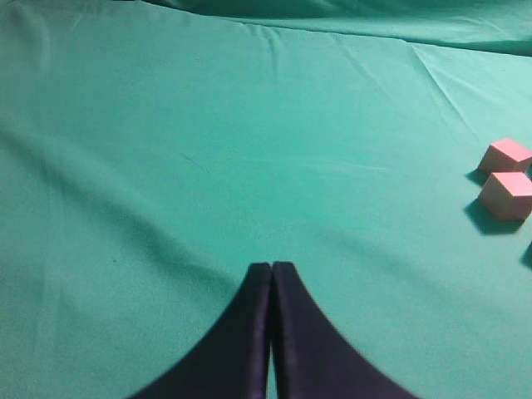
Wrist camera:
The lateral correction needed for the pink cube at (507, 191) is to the right.
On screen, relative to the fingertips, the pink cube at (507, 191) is higher.
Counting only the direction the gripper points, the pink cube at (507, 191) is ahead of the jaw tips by 21.1cm.
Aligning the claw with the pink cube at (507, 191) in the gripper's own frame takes 19.2cm to the right and 5.2cm down.
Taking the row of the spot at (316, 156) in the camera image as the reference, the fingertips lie below it.
